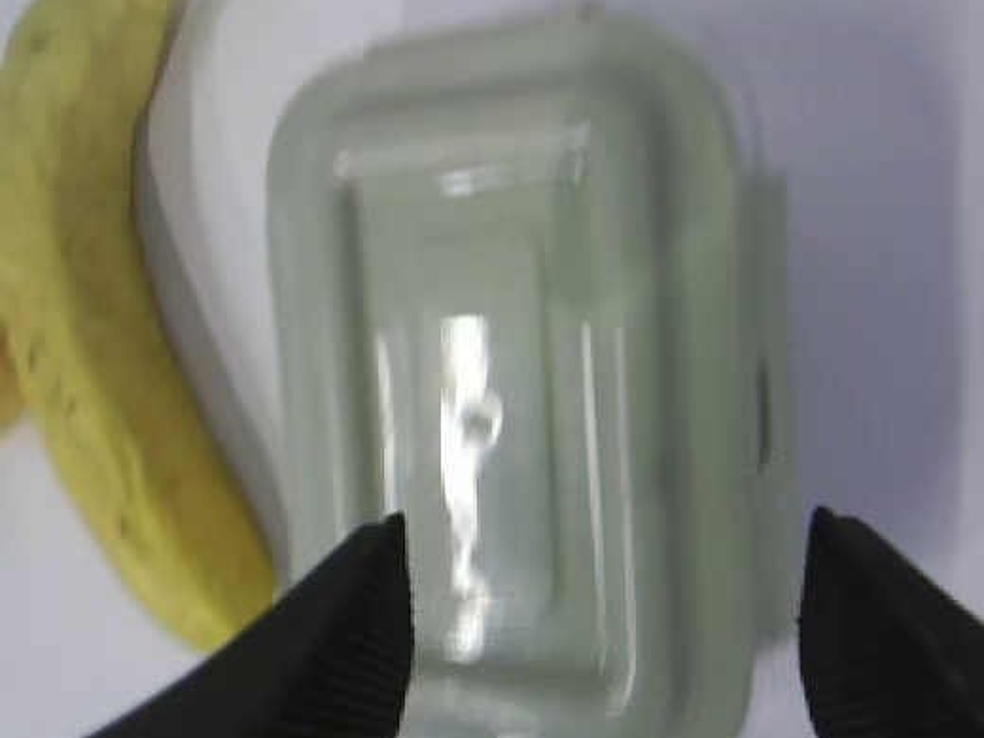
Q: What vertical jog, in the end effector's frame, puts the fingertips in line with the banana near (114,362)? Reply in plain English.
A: The gripper's vertical error to the banana near (114,362), expressed in its own frame, is 3 centimeters down.
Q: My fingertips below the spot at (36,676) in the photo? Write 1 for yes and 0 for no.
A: 0.
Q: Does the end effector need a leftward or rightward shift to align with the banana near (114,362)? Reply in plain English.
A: Relative to my fingers, the banana near (114,362) is on my left.
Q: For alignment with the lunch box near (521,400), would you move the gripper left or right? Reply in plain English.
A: With respect to the fingers, the lunch box near (521,400) is located on the left.
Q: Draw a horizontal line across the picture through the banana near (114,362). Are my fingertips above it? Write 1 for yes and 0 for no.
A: 0.
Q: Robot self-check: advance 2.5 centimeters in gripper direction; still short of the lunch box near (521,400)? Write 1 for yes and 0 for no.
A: 1
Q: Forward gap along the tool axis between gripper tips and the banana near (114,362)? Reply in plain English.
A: The fingertips would draw even with the banana near (114,362) after a forward move of 14 centimeters.
